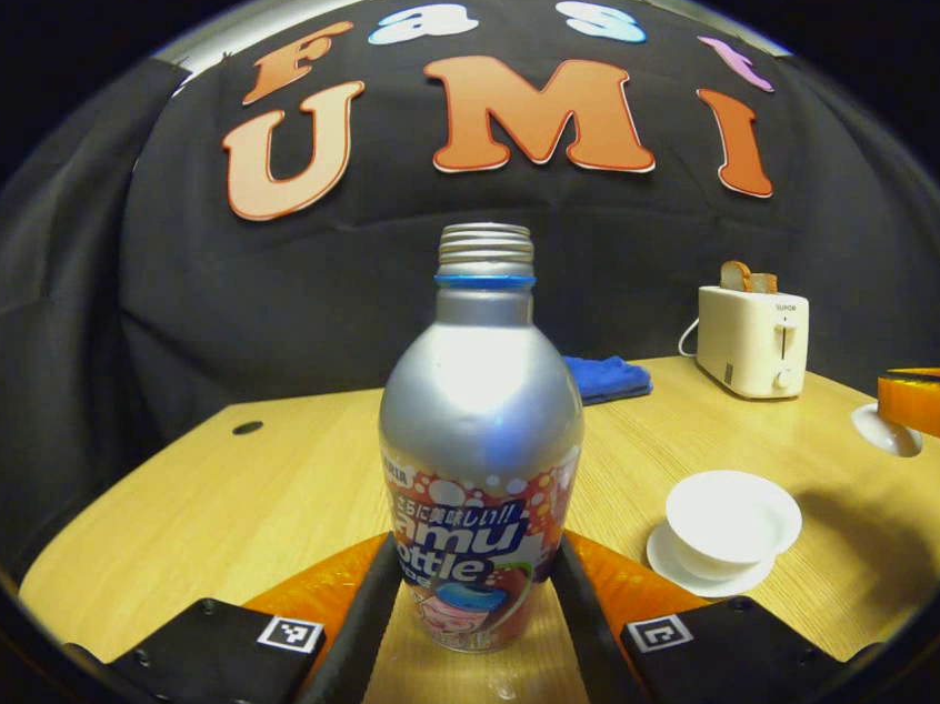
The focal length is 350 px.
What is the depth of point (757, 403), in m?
0.357
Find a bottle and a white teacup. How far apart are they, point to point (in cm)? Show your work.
Bottle: pixel (480, 409), depth ~ 8.0 cm
White teacup: pixel (731, 544), depth ~ 12.4 cm
Difference in the image plane ~ 15.3 cm
Depth difference = 12.4 - 8.0 = 4.4 cm
Distance = sqrt(difference in the image plane**2 + depth difference**2) = sqrt(15.3**2 + 4.4**2) = 15.9 cm
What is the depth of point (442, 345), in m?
0.087
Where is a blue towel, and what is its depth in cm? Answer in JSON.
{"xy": [608, 378], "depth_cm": 46.0}
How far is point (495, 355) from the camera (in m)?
0.084
